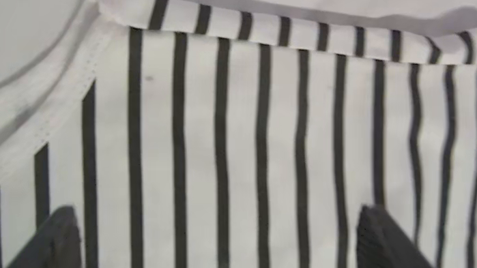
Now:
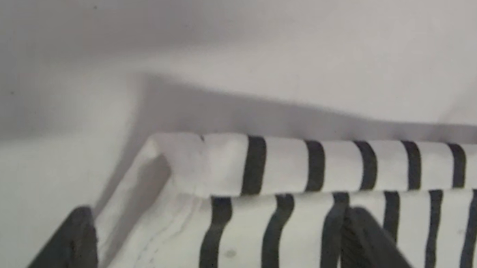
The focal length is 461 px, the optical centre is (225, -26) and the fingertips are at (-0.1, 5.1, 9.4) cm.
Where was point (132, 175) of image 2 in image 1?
[80, 16]
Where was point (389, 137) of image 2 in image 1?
[271, 13]
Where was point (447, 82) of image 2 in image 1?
out of view
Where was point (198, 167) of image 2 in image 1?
[117, 2]
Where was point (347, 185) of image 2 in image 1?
[228, 34]
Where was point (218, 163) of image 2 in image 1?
[132, 4]
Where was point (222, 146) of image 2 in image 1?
out of view
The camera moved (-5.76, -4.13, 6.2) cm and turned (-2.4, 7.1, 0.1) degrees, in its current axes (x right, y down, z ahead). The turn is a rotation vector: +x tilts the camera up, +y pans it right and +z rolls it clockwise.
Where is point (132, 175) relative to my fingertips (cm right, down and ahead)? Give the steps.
Same point in image 1: (80, 16)
Lens distortion: small
With the camera's turn undone = (80, 16) rotated by (2.4, -7.1, -0.1) degrees = (15, -2)
Disparity in y = -2 − 175 = -177 px
Pixels from centre = -2 − (-26) = 24 px
Depth = (focal length × move down − pixels from centre × move ahead) / disparity = (461 × (-4.13) − 24 × 6.2) / (-177) = (-1903.93 − 148.8) / (-177) = -2052.73 / (-177) = 11.6 cm
Right of the camera ≈ -2.3 cm
Down from the camera ≈ 4.7 cm
From the fingertips = (right, down, depth) − fingertips = (-2.3, 4.7, 11.6) − (-0.1, 5.1, 9.4) = (-2.2, -0.4, 2.2) cm
Between the fingers? no
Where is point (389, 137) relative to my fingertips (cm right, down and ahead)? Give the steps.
Same point in image 1: (271, 13)
Lens distortion: small
With the camera's turn undone = (271, 13) rotated by (2.4, -7.1, -0.1) degrees = (214, -7)
Disparity in x = 214 − 389 = -175 px
Pixels from centre = 214 − 225 = -11 px
Depth = (focal length × move right − pixels from centre × move ahead) / disparity = (461 × (-5.76) − (-11) × 6.2) / (-175) = (-2655.36 − (-68.2)) / (-175) = -2587.16 / (-175) = 14.8 cm
Right of the camera ≈ 5.3 cm
Down from the camera ≈ 4.9 cm
From the fingertips = (right, down, depth) − fingertips = (5.3, 4.9, 14.8) − (-0.1, 5.1, 9.4) = (5.4, -0.2, 5.4) cm
Between the fingers? no
